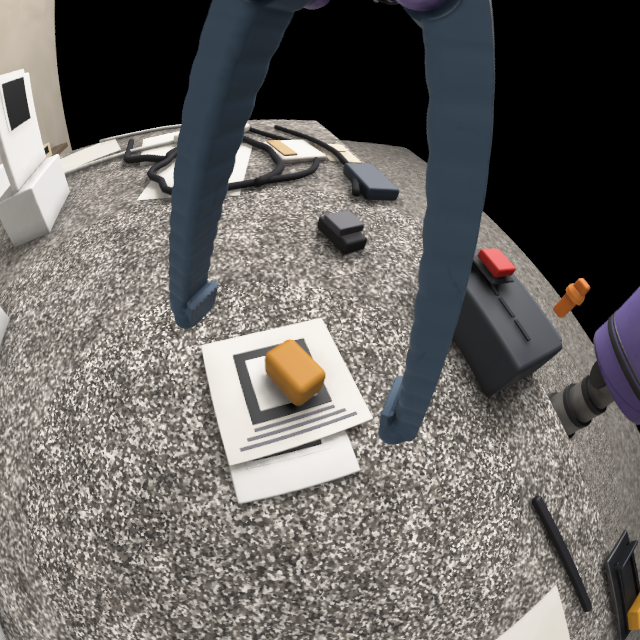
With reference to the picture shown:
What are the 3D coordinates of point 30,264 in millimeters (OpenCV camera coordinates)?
(-579, -111, 370)

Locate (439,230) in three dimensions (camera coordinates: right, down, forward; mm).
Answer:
(43, -32, 96)

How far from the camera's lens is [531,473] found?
286 millimetres

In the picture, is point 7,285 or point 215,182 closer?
point 215,182

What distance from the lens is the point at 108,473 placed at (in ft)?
0.734

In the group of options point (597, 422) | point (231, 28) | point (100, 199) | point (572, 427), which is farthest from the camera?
point (597, 422)

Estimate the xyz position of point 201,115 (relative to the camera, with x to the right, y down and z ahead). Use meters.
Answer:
(-0.054, -0.092, 0.102)

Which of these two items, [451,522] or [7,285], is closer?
[451,522]

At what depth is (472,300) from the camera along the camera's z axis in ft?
1.166

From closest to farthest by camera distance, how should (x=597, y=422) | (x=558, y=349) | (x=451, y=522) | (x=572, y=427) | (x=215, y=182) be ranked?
(x=215, y=182)
(x=451, y=522)
(x=558, y=349)
(x=572, y=427)
(x=597, y=422)

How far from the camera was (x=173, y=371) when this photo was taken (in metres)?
0.313

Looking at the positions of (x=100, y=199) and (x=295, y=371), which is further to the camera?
(x=100, y=199)

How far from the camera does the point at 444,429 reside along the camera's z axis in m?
0.318

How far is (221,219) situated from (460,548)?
624 millimetres

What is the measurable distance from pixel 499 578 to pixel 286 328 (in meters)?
0.422

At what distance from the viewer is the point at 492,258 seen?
362 mm

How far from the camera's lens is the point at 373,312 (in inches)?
16.41

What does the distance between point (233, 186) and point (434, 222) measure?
57.4 centimetres

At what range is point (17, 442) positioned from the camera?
7.91 inches

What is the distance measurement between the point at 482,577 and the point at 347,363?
1.059 ft

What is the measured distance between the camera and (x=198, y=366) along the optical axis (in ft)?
1.062

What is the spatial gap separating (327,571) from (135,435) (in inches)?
9.61

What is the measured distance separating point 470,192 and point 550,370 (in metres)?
1.859
